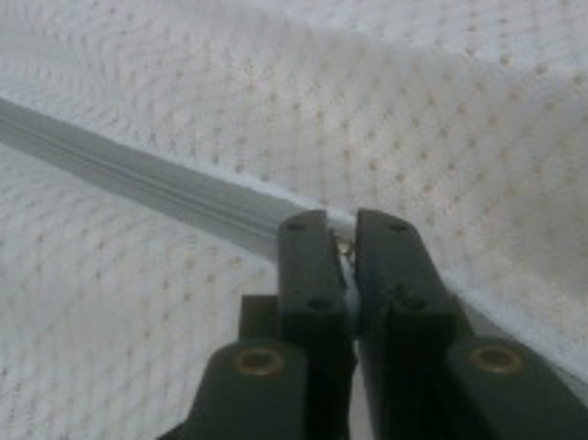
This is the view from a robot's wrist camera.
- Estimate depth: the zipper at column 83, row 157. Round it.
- 0.19m
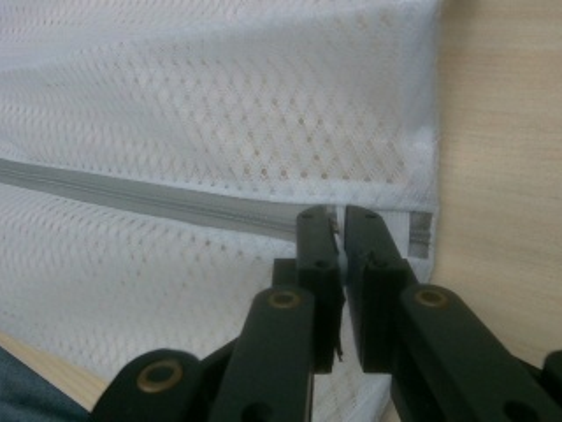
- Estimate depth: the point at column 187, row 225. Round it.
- 0.18m
